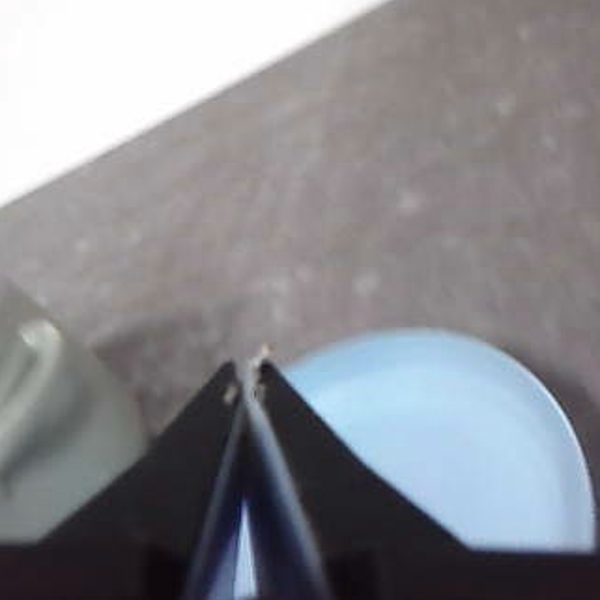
Estimate how far from the lens the blue plate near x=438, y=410 is. Reply in plain English.
The distance between the camera and the blue plate comes out to 0.362 metres.
Tell me the horizontal and vertical moves to align the end effector with the blue plate. Reply in plain English.
The horizontal and vertical correction to target the blue plate is 0.083 metres right and 0.135 metres down.
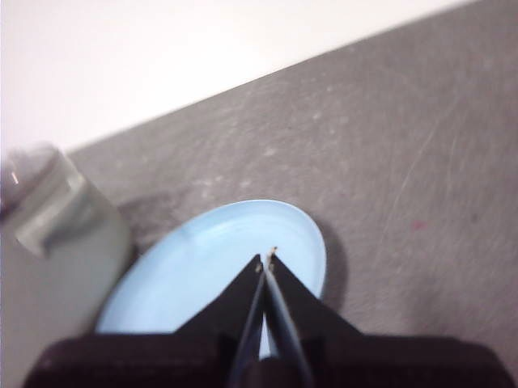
Estimate how far from the lens the blue plate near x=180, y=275 is. Reply in plain English.
The distance between the camera and the blue plate comes out to 0.351 metres.
Tell me the horizontal and vertical moves to align the end effector with the blue plate. Reply in plain English.
The horizontal and vertical correction to target the blue plate is 0.081 metres left and 0.129 metres down.
